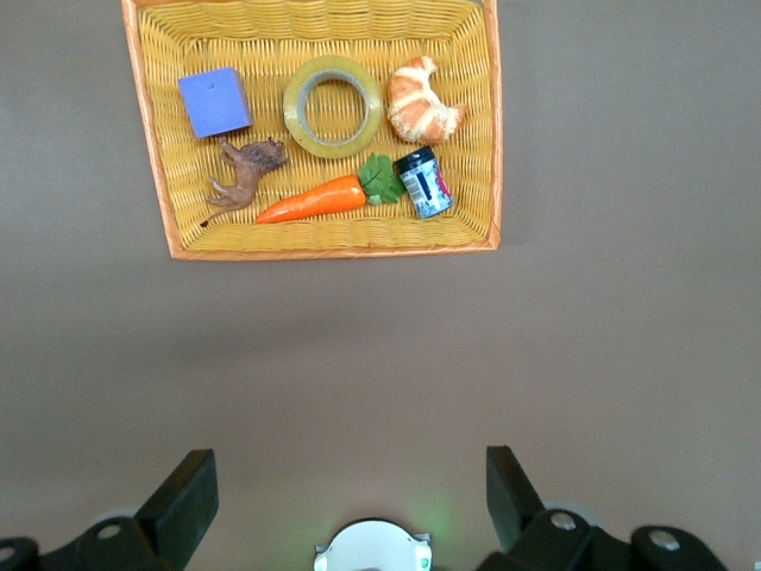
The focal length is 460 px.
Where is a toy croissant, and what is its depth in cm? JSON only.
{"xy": [425, 104], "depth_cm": 52.6}
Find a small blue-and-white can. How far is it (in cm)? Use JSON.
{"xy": [425, 181], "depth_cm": 54.1}
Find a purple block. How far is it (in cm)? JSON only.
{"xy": [215, 104], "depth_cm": 50.0}
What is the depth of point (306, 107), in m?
0.563
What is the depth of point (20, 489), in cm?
67.1
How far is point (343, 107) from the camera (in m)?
0.565
